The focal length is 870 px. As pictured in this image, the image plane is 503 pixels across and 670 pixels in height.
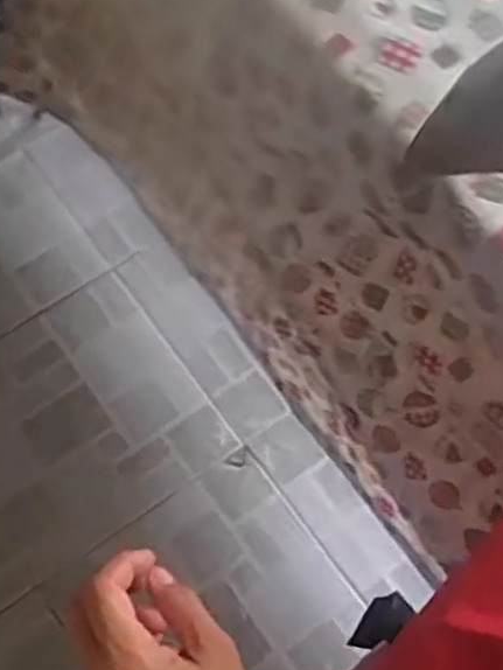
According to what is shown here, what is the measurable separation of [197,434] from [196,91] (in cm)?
61.0

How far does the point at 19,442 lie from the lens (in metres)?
1.373

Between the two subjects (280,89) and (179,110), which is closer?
(280,89)

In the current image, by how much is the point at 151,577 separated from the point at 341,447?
791mm

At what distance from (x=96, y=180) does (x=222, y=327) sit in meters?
0.412

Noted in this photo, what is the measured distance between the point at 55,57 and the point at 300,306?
0.671m

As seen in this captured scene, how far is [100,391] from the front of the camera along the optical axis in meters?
1.419

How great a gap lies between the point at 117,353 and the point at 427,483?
2.222ft

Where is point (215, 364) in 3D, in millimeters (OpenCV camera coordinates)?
(-60, 51, 1443)

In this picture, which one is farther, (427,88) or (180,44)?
(180,44)

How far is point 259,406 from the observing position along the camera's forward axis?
55.80 inches

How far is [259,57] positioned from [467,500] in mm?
496

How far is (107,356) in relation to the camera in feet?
4.773

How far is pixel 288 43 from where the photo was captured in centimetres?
71.7

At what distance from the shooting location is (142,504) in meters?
1.387

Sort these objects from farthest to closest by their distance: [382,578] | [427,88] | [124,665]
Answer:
[382,578]
[427,88]
[124,665]

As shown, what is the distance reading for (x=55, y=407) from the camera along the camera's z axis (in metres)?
1.379

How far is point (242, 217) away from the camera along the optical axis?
3.294ft

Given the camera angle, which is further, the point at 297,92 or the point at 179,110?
the point at 179,110

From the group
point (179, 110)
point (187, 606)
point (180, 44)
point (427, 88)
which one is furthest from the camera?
point (179, 110)

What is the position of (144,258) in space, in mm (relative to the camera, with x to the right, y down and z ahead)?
(-185, -130, 1510)

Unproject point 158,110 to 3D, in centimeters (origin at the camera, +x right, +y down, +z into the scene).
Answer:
(-11.6, -27.5, 109.9)

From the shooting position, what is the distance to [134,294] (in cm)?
149.1
